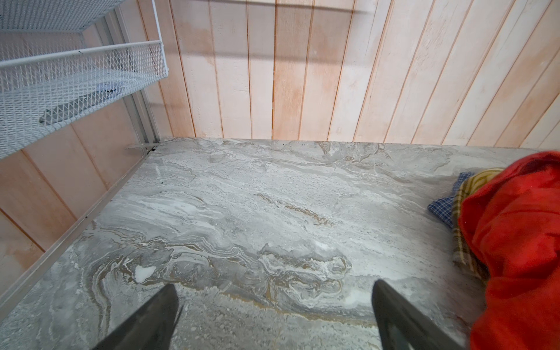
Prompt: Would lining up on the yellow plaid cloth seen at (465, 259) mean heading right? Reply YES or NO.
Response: YES

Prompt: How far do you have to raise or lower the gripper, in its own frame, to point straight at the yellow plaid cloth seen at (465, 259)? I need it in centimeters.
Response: down 8.0 cm

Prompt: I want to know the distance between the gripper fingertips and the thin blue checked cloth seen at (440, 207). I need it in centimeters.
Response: about 29.9 cm

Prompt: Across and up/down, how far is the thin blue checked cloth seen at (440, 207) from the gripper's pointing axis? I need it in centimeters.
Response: right 23.8 cm / down 6.9 cm

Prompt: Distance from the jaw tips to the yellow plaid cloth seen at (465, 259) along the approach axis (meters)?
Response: about 0.090 m

